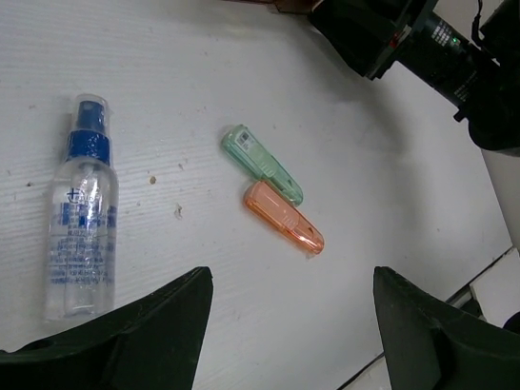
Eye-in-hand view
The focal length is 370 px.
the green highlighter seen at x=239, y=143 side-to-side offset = Left by 0.046m.
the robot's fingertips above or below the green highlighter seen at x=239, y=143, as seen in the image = Below.
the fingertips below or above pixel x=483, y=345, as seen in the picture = Above.
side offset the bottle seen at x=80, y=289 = Left by 0.112m.
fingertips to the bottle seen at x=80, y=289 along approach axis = 0.019m.
